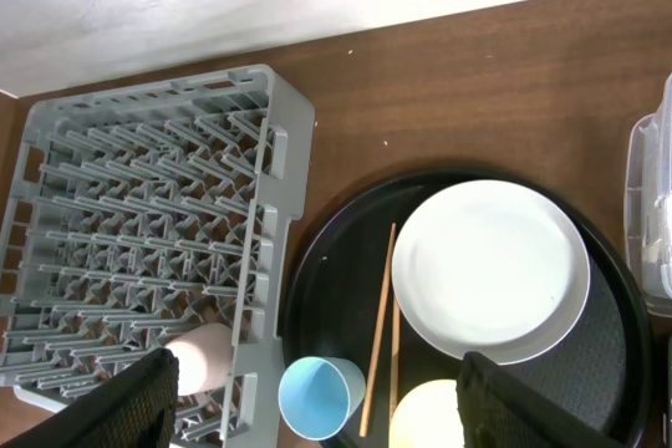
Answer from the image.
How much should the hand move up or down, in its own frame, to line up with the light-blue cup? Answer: down by 26cm
